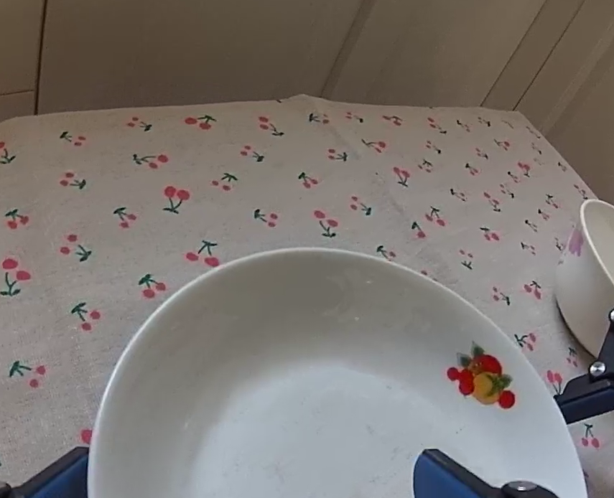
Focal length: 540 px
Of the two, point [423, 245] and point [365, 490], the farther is point [423, 245].
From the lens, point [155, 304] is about 19.9 cm away.
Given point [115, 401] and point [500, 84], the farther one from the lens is point [500, 84].
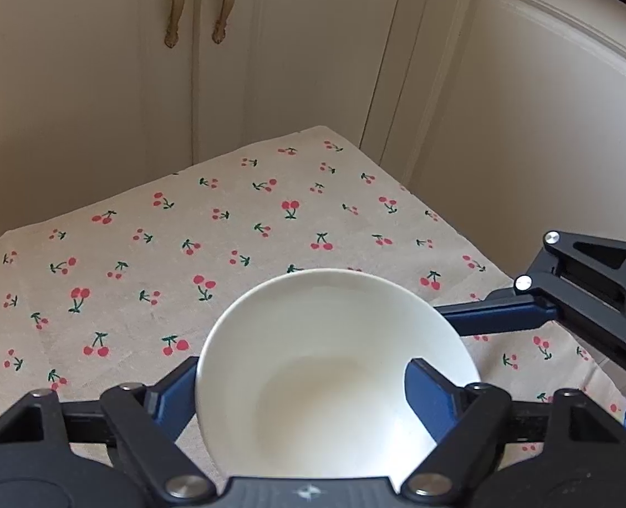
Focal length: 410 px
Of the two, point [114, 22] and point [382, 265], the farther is point [114, 22].
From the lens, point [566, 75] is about 46.6 cm away.
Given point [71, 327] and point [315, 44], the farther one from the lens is point [315, 44].
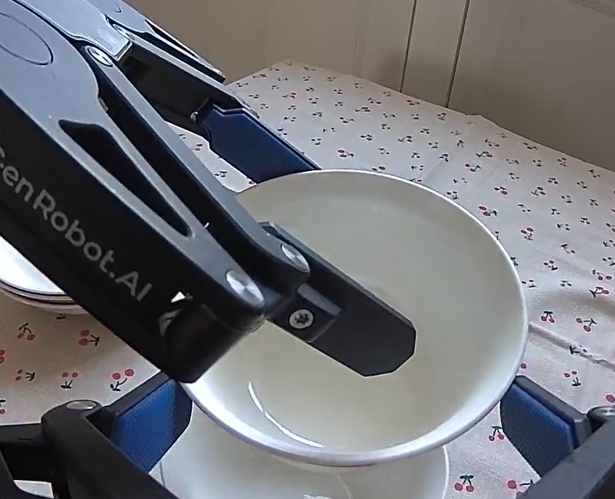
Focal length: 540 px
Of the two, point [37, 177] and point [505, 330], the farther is point [505, 330].
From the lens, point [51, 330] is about 33.3 cm away.
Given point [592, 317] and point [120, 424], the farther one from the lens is point [592, 317].
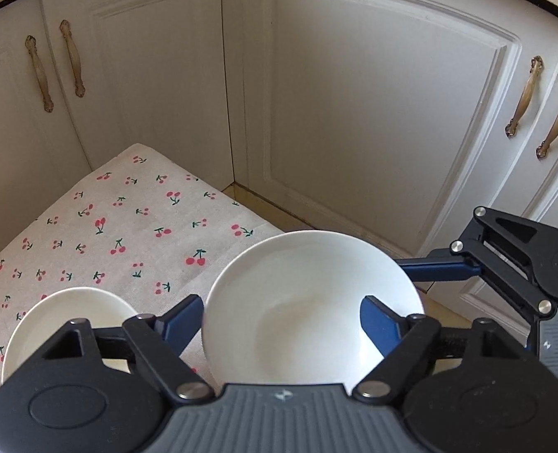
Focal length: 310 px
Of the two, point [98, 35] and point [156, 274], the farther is point [98, 35].
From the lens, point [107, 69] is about 43.0 cm away.
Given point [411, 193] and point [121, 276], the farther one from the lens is point [411, 193].
